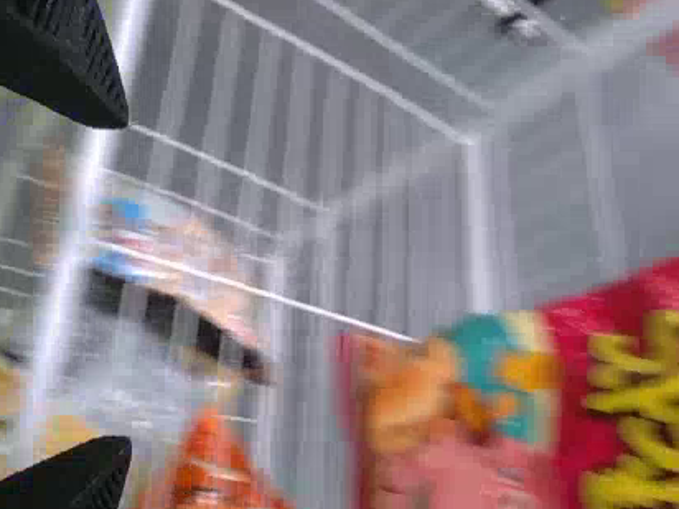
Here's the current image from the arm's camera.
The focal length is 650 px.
Question: How far away from the viewer does the spot at pixel (518, 485) sit (metres)?
Answer: 0.260

Question: Are the camera and the spot at pixel (458, 389) separated by more than 0.53 metres?
Answer: No

Question: Please report the distance between the lens and the spot at pixel (554, 406). (in metres)
Answer: 0.270

Question: Is the spot at pixel (58, 17) in front of the spot at pixel (389, 410), as seen from the camera?
Answer: Yes

Question: From this vantage point, how far off is the spot at pixel (577, 498) (metres)?
Answer: 0.244

